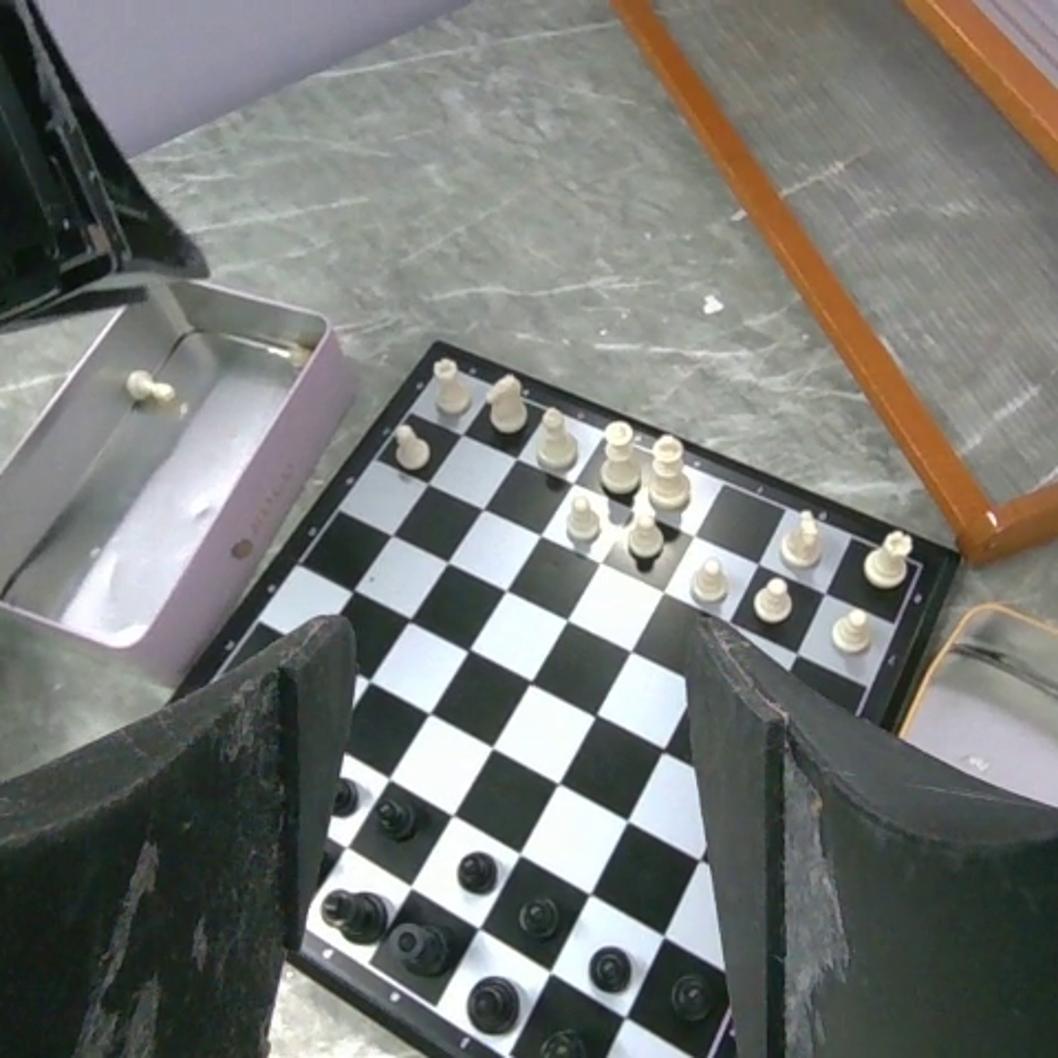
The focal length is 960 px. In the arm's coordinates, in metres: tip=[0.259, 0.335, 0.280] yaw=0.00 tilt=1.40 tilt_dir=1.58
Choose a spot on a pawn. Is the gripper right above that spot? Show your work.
Pawn: at (411, 450)
Where the gripper would land: (588, 903)
Error right in the picture ≈ -0.082 m
Error up in the picture ≈ 0.206 m
Picture right, in the arm's axes = (cos(yaw), sin(yaw)) = (cos(0.00), sin(0.00)) = (1.000, 0.000)
Picture up, in the arm's axes = (-sin(yaw), cos(yaw)) = (0.000, 1.000)
Move = error right · picture right + error up · picture up = -0.082 · (1.000, 0.000) + 0.206 · (0.000, 1.000) = (-0.082, 0.206) m
New position = tip + move = (0.259, 0.335) + (-0.082, 0.206) = (0.177, 0.541) m
Length of the move = √((-0.082)² + 0.206²) = 0.222 m
Lined up (within 0.02 m)? 0.222 ≥ 0.02, so no
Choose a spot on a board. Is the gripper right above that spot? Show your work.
Board: at (521, 759)
Where the gripper would land: (588, 903)
Error right in the picture ≈ -0.027 m
Error up in the picture ≈ 0.057 m
Picture right, in the arm's axes = (cos(yaw), sin(yaw)) = (cos(0.00), sin(0.00)) = (1.000, 0.000)
Picture up, in the arm's axes = (-sin(yaw), cos(yaw)) = (0.000, 1.000)
Move = error right · picture right + error up · picture up = -0.027 · (1.000, 0.000) + 0.057 · (0.000, 1.000) = (-0.027, 0.057) m
New position = tip + move = (0.259, 0.335) + (-0.027, 0.057) = (0.232, 0.392) m
Length of the move = √((-0.027)² + 0.057²) = 0.063 m
Lined up (within 0.02 m)? 0.063 ≥ 0.02, so no
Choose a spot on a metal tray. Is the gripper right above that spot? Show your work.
Metal tray: at (113, 541)
Where the gripper would land: (588, 903)
Error right in the picture ≈ -0.239 m
Error up in the picture ≈ 0.178 m
Picture right, in the arm's axes = (cos(yaw), sin(yaw)) = (cos(0.00), sin(0.00)) = (1.000, 0.000)
Picture up, in the arm's axes = (-sin(yaw), cos(yaw)) = (0.000, 1.000)
Move = error right · picture right + error up · picture up = -0.239 · (1.000, 0.000) + 0.178 · (0.000, 1.000) = (-0.239, 0.178) m
New position = tip + move = (0.259, 0.335) + (-0.239, 0.178) = (0.020, 0.513) m
Length of the move = √((-0.239)² + 0.178²) = 0.298 m
Lined up (within 0.02 m)? 0.298 ≥ 0.02, so no
